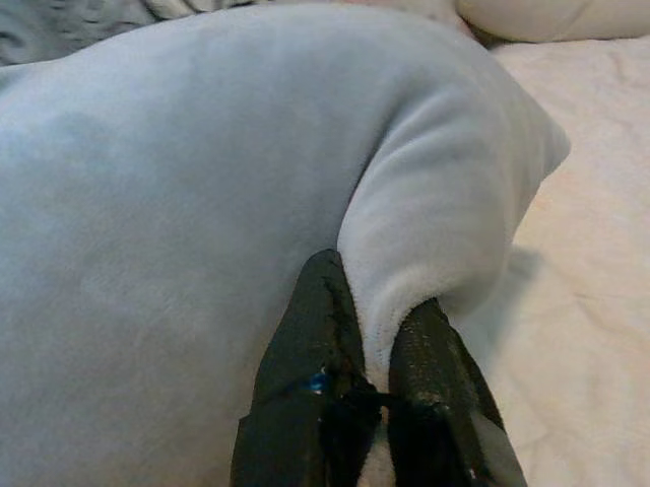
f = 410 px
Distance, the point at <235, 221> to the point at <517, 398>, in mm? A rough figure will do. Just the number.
275
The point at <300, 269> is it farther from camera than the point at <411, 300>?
yes
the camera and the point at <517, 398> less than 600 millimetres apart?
yes
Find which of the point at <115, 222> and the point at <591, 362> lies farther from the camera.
point at <591, 362>
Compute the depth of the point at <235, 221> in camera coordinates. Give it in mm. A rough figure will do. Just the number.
98
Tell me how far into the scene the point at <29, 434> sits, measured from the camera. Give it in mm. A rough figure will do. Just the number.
71
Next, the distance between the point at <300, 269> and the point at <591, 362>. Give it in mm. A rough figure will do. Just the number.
298
